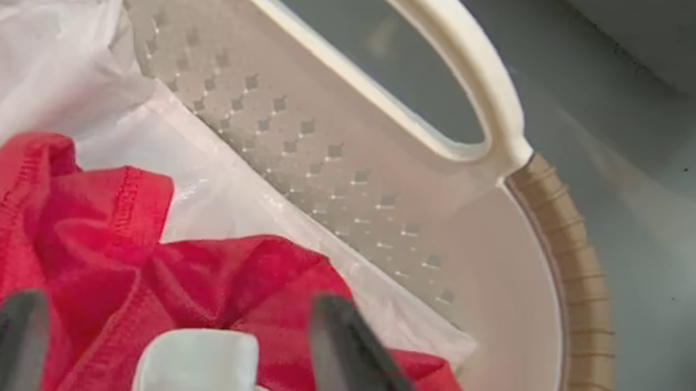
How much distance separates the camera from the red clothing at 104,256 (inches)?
About 6.9 inches.
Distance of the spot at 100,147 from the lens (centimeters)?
About 23.8 centimeters from the camera.
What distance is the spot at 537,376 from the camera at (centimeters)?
That's 20.4 centimeters.
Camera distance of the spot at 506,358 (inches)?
Looks like 8.5 inches.
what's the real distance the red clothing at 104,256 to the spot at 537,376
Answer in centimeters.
Around 13.0 centimeters.
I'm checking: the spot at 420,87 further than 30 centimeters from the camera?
Yes
